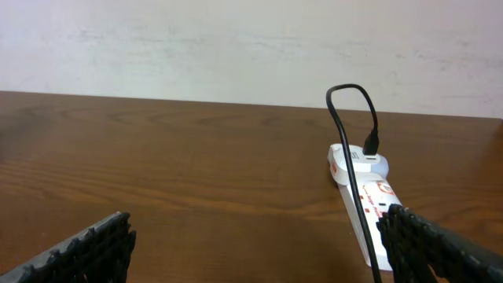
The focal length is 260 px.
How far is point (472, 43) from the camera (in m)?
0.513
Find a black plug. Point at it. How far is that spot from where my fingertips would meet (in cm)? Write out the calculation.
Where the fingertips would meet: at (248, 233), depth ≈ 9.5 cm
Black plug: at (371, 145), depth ≈ 33.6 cm
Ahead = object depth - fingertip depth = 33.6 - 9.5 = 24.1 cm
Right of the fingertips ≈ 16.2 cm
Down from the fingertips ≈ -2.7 cm
Distance = √(ahead² + right² + down²) = √(24.1² + 16.2² + (-2.7)²) = 29.2 cm
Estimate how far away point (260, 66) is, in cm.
57.3
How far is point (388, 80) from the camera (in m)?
0.567
